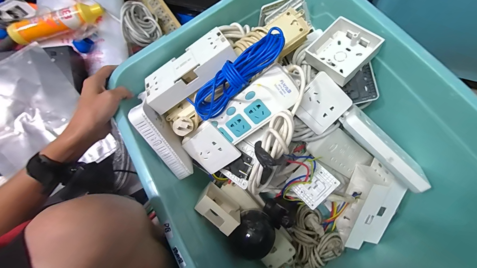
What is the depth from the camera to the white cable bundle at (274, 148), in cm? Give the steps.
Edges: (284, 110), (258, 193)
Real size across the line of sight ≈ 14.7 cm
Size in pixels = √((284 - 258)² + (193 - 110)²) = 87 px
Focal length ≈ 220 px
Distance from the camera = focal length × real size / size in pixels = 220 × 14.7 / 87 = 37.2 cm
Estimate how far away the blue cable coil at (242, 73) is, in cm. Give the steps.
Edges: (196, 112), (282, 30)
Real size across the line of sight ≈ 19.2 cm
Size in pixels = √((282 - 196)² + (112 - 30)²) = 119 px
Distance from the camera = focal length × real size / size in pixels = 220 × 19.2 / 119 = 35.5 cm
